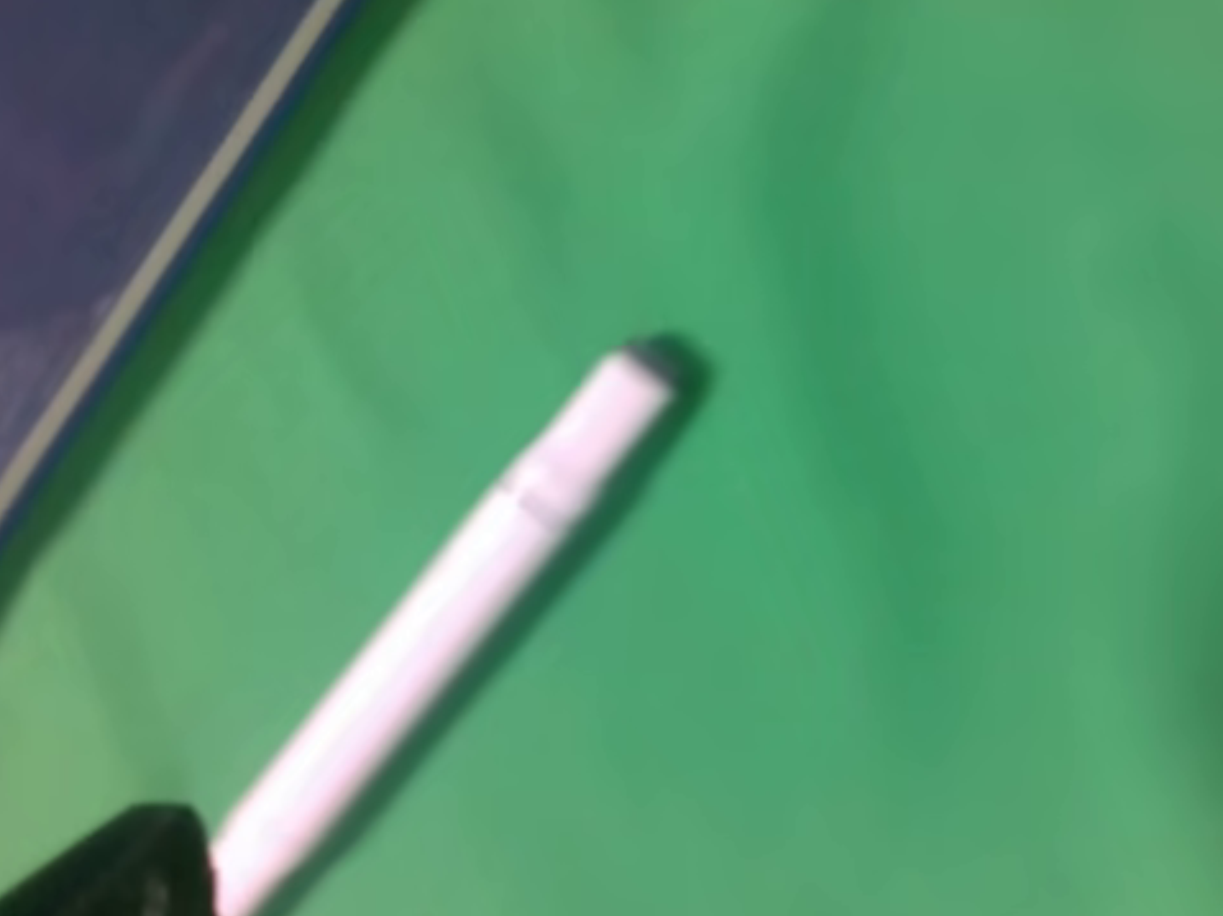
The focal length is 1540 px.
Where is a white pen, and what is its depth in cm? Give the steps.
Location: (525, 518)
Endpoints: (394, 607), (464, 663)
Span in pixels = √((464 − 394)² + (663 − 607)²) = 90 px
Physical span ≈ 1.6 cm
Depth = focal length × physical span / span in pixels = 1540 × 1.6 / 90 = 27.4 cm
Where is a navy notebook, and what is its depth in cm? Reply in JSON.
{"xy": [126, 6], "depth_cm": 28.1}
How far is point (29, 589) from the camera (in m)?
0.31
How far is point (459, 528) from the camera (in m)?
0.30
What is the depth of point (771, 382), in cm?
28.8
